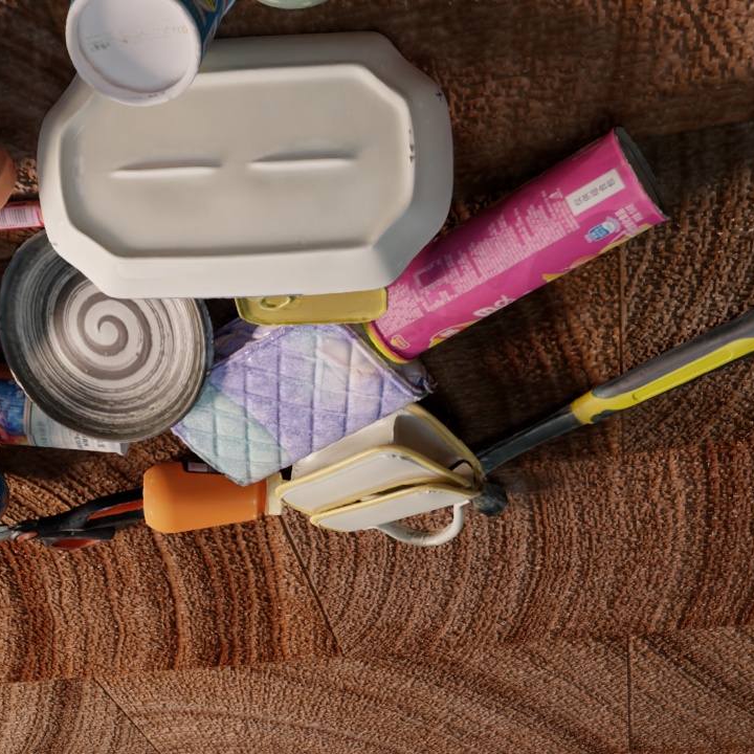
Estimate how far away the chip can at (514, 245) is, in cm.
66.6
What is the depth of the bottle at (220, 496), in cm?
90.0
